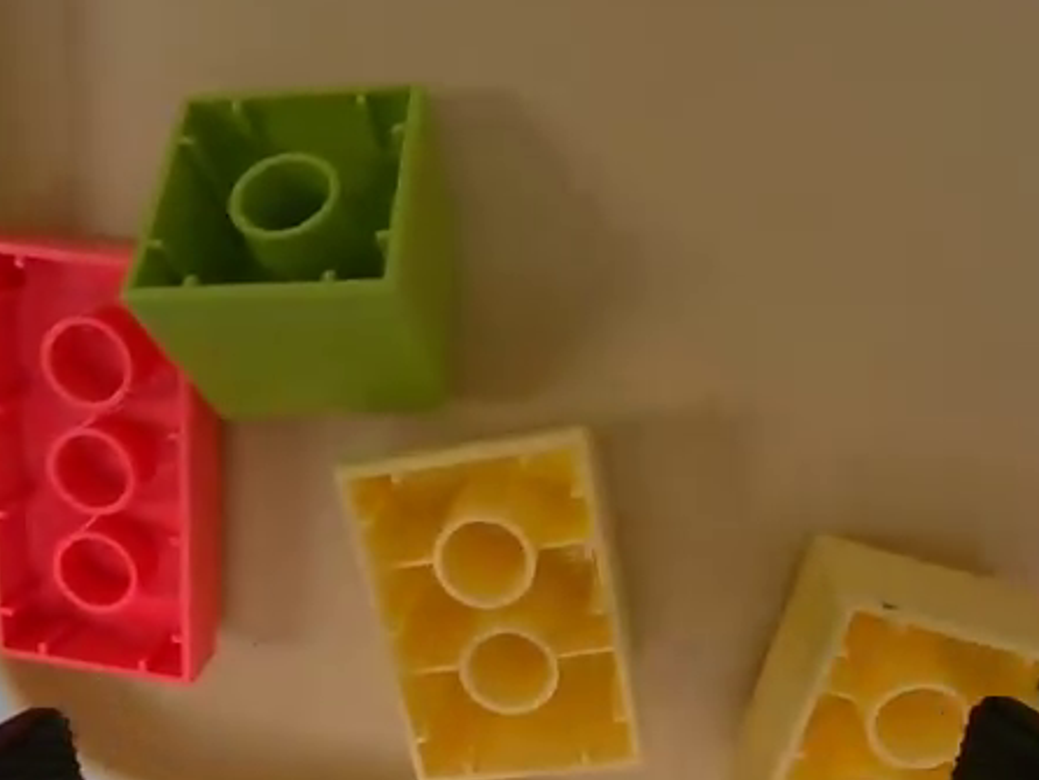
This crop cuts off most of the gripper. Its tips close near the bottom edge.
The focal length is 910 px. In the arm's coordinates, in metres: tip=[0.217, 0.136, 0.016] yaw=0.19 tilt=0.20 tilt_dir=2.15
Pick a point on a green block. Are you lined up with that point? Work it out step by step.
Green block: pixel (287, 196)
Going straight down, the gripper lands at: (536, 622)
Error right in the picture ≈ -0.032 m
Error up in the picture ≈ 0.056 m
Picture right, in the arm's axes = (cos(yaw), sin(yaw)) = (cos(0.19), sin(0.19)) = (0.982, 0.189)
Picture up, in the arm's axes = (-sin(yaw), cos(yaw)) = (-0.189, 0.982)
Move = error right × picture right + error up × picture up = -0.032 × (0.982, 0.189) + 0.056 × (-0.189, 0.982) = (-0.042, 0.049) m
New position = tip + move = (0.217, 0.136) + (-0.042, 0.049) = (0.175, 0.185) m
Length of the move = √((-0.042)² + 0.049²) = 0.065 m
Lined up (within 0.02 m)? 0.065 ≥ 0.02, so no
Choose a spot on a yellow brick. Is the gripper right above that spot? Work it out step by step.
Yellow brick: pixel (893, 643)
Going straight down, the gripper lands at: (536, 622)
Error right in the picture ≈ 0.047 m
Error up in the picture ≈ -0.003 m
Picture right, in the arm's axes = (cos(yaw), sin(yaw)) = (cos(0.19), sin(0.19)) = (0.982, 0.189)
Picture up, in the arm's axes = (-sin(yaw), cos(yaw)) = (-0.189, 0.982)
Move = error right × picture right + error up × picture up = 0.047 × (0.982, 0.189) + (-0.003) × (-0.189, 0.982) = (0.047, 0.006) m
New position = tip + move = (0.217, 0.136) + (0.047, 0.006) = (0.264, 0.142) m
Length of the move = √(0.047² + 0.006²) = 0.047 m
Lined up (within 0.02 m)? 0.047 ≥ 0.02, so no
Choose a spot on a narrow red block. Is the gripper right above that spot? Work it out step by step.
Narrow red block: pixel (101, 450)
Going straight down, the gripper lands at: (536, 622)
Error right in the picture ≈ -0.068 m
Error up in the picture ≈ 0.018 m
Picture right, in the arm's axes = (cos(yaw), sin(yaw)) = (cos(0.19), sin(0.19)) = (0.982, 0.189)
Picture up, in the arm's axes = (-sin(yaw), cos(yaw)) = (-0.189, 0.982)
Move = error right × picture right + error up × picture up = -0.068 × (0.982, 0.189) + 0.018 × (-0.189, 0.982) = (-0.070, 0.005) m
New position = tip + move = (0.217, 0.136) + (-0.070, 0.005) = (0.147, 0.141) m
Length of the move = √((-0.070)² + 0.005²) = 0.070 m
Lined up (within 0.02 m)? 0.070 ≥ 0.02, so no
